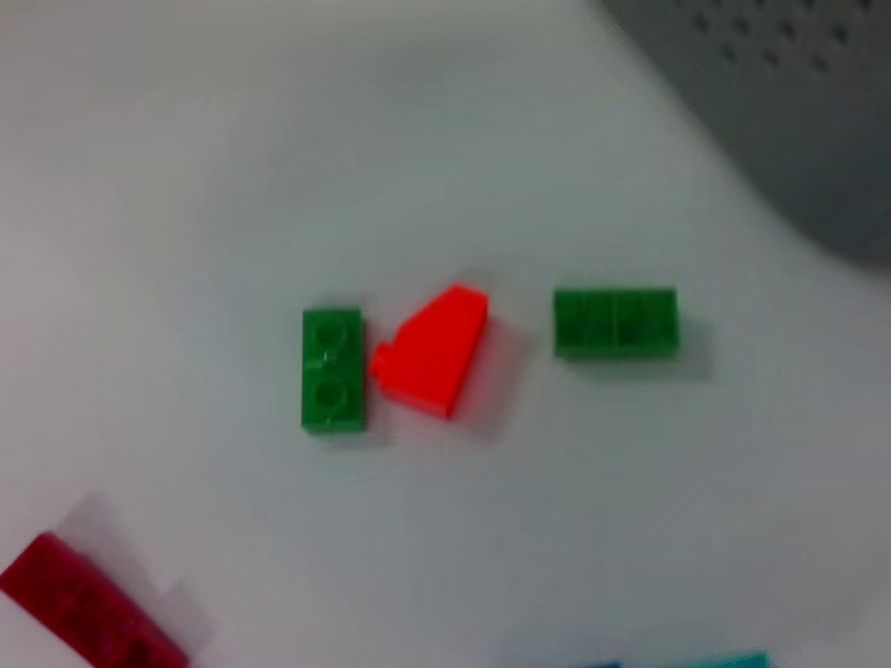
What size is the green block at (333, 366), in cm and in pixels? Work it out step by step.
Physical size ≈ 3.3 cm
Edge pixels: (333, 308), (333, 432)
Size in pixels = 432 − 308 = 124 px
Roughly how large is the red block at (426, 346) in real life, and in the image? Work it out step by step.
Physical size ≈ 3.4 cm
Edge pixels: (404, 404), (451, 285)
Size in pixels = √((451 − 404)² + (404 − 285)²) = 128 px
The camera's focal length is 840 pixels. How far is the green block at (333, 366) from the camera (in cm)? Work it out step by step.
Depth = focal length × physical size / size in pixels = 840 × 3.3 / 124 = 22.4 cm
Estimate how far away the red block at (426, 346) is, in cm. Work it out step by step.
Depth = focal length × physical size / size in pixels = 840 × 3.4 / 128 = 22.3 cm
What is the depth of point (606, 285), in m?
0.236
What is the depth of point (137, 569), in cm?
21.8
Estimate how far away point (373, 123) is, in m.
0.252
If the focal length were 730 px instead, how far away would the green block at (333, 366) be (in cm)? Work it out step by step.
Depth = focal length × physical size / size in pixels = 730 × 3.3 / 124 = 19.4 cm
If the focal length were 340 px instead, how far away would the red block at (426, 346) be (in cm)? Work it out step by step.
Depth = focal length × physical size / size in pixels = 340 × 3.4 / 128 = 9.0 cm
